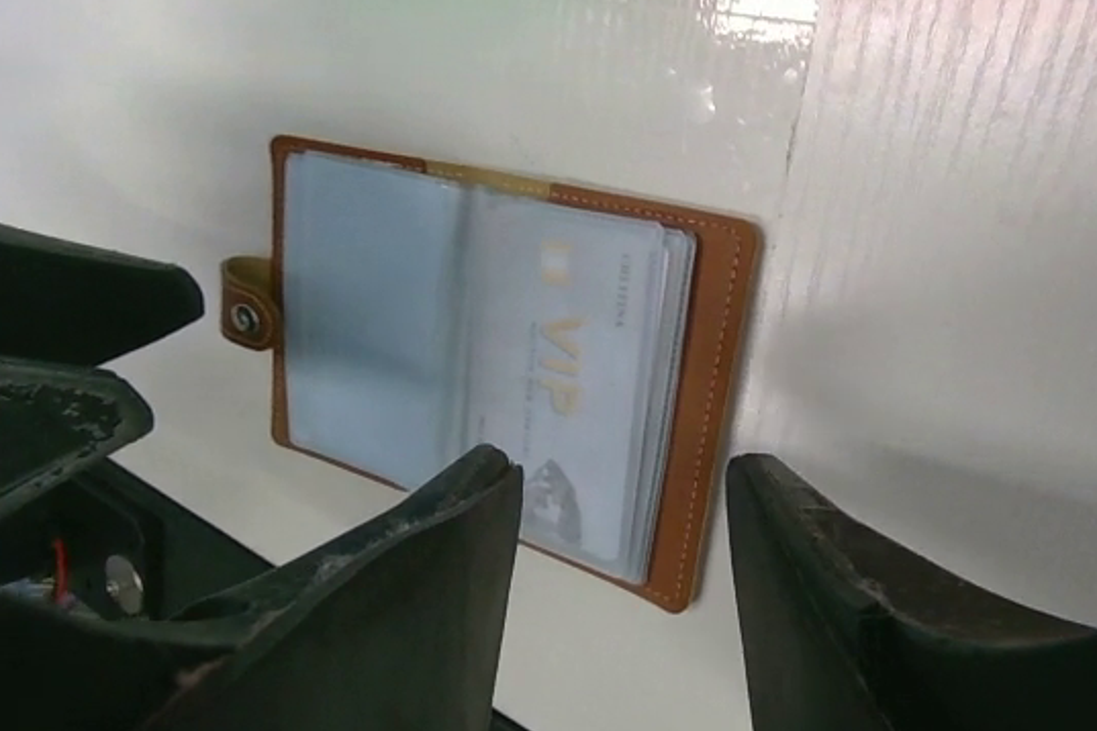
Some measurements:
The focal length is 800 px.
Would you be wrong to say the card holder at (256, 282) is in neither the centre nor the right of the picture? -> no
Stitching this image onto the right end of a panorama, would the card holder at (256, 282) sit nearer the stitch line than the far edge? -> yes
